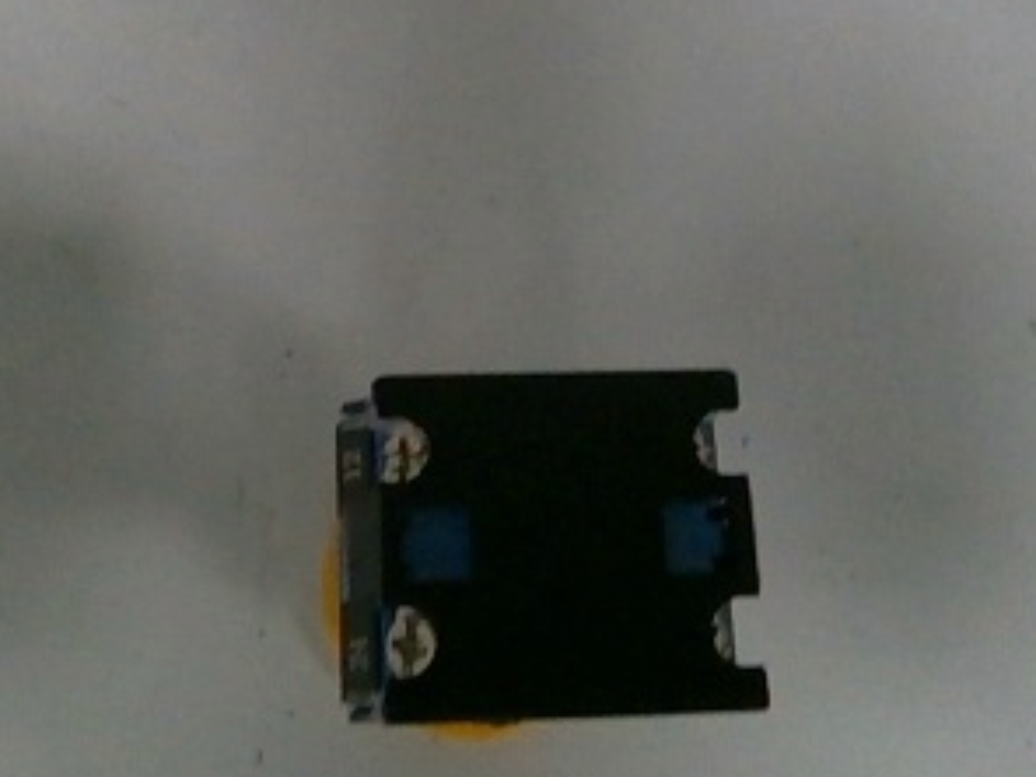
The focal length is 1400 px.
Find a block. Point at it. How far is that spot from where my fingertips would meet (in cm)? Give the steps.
Where the fingertips would meet: pixel (474, 556), depth ≈ 10.2 cm
Block: pixel (554, 551), depth ≈ 11.8 cm
Ahead = object depth − fingertip depth = 11.8 − 10.2 = 1.6 cm
Right of the fingertips ≈ 0.8 cm
Down from the fingertips ≈ 0.3 cm
Total distance = √(ahead² + right² + down²) = √(1.6² + 0.8² + 0.3²) = 1.8 cm
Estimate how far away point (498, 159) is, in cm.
20.9
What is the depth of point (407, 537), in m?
0.118
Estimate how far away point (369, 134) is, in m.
0.209
